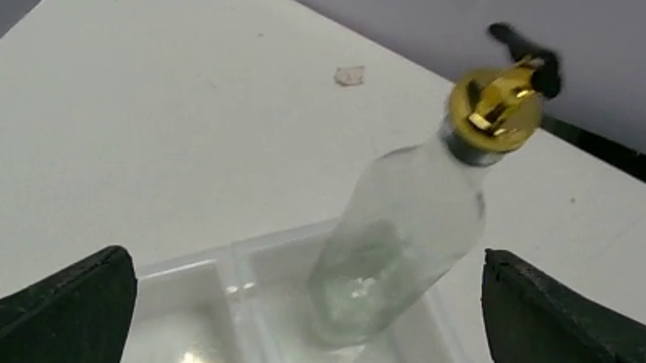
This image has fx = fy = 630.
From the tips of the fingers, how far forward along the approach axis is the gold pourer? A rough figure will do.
9 cm
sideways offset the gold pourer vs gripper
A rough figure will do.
7 cm to the right
